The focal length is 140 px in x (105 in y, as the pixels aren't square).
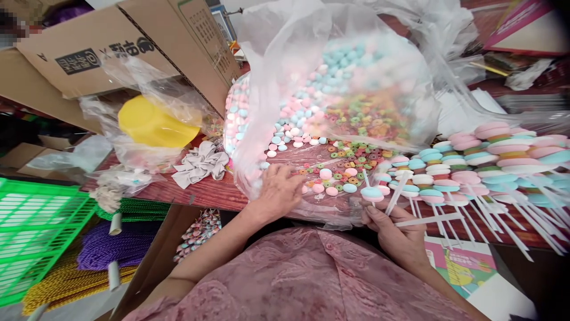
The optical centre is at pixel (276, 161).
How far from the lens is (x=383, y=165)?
29.7cm

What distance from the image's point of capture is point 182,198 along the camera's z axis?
0.386 metres

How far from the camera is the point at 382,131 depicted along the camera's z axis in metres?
0.307

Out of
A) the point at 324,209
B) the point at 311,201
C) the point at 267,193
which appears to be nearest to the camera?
the point at 267,193

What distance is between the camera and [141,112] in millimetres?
342

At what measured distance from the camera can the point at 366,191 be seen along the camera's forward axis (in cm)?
22.3

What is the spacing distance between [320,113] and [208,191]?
40.0cm

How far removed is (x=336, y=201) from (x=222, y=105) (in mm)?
425

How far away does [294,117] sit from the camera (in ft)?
1.179

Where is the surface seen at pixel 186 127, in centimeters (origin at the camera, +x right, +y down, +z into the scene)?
(-24.9, -12.6, 38.5)

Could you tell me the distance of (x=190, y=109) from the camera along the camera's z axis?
378 mm

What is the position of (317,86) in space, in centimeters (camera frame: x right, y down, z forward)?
(11.1, -27.1, 38.0)

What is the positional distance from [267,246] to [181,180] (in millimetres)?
327

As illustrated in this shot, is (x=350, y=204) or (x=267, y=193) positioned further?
(x=350, y=204)

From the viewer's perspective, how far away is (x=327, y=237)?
0.862 feet

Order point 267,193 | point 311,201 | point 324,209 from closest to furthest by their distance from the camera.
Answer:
point 267,193
point 324,209
point 311,201

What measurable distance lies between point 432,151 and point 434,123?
6.9 centimetres

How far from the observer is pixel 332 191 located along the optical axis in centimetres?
30.3

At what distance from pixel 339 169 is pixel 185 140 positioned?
1.433 feet

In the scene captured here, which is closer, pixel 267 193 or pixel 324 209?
pixel 267 193

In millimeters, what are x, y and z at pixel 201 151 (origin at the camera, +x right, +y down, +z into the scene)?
(-221, -40, 411)

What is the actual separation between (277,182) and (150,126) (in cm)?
37.3
